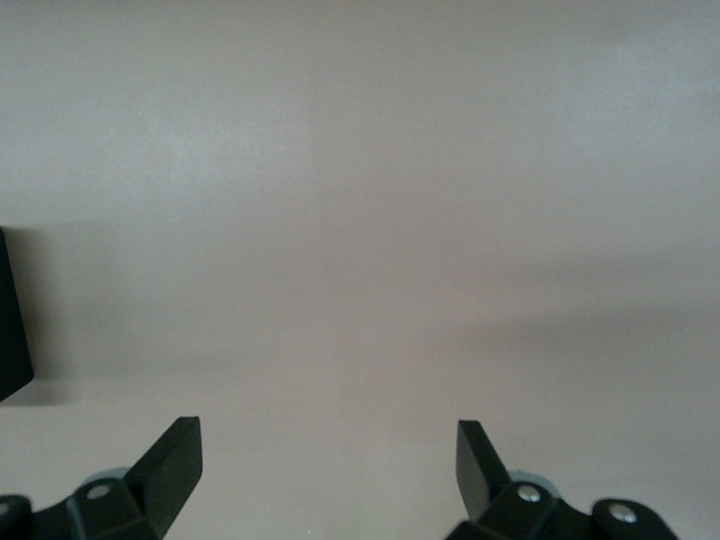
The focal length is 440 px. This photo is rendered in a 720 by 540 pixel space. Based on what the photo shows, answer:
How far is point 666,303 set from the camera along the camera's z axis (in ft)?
1.690

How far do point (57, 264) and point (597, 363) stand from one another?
0.689 metres

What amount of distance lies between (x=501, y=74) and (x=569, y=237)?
0.644 ft

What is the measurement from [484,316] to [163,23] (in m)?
0.500

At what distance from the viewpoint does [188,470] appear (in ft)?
0.459

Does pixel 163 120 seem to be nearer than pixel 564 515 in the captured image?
No

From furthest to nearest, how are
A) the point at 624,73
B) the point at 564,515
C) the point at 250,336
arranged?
the point at 250,336 → the point at 624,73 → the point at 564,515

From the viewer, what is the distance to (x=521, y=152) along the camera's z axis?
48.3cm

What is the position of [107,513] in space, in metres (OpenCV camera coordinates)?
(-0.058, 0.054, 0.097)

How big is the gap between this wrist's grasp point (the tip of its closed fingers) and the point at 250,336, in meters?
0.425

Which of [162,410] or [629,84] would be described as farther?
[162,410]

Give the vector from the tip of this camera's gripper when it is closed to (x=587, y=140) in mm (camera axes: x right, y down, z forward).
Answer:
(257, -204, 310)

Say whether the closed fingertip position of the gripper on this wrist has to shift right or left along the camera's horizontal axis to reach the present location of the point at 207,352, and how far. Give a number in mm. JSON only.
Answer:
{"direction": "left", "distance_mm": 190}

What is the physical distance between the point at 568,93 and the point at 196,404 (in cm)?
58.7

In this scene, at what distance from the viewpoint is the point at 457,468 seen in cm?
15.2

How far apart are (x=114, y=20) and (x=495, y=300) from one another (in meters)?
0.543

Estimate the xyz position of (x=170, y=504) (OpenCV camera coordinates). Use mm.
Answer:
(-56, 68, 126)

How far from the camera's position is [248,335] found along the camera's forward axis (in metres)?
0.566

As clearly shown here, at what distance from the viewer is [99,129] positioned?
0.508 meters

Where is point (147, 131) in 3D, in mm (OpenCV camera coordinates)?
(-252, -165, 506)

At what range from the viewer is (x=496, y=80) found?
1.533 feet

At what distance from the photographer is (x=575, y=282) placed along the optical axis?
0.510m

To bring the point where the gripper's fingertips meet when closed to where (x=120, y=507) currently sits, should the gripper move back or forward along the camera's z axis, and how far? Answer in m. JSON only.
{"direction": "back", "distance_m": 0.064}

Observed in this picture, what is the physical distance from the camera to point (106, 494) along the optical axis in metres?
0.103

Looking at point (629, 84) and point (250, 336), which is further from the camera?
point (250, 336)

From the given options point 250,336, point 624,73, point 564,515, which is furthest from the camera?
point 250,336

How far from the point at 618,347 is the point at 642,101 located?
28.0 centimetres
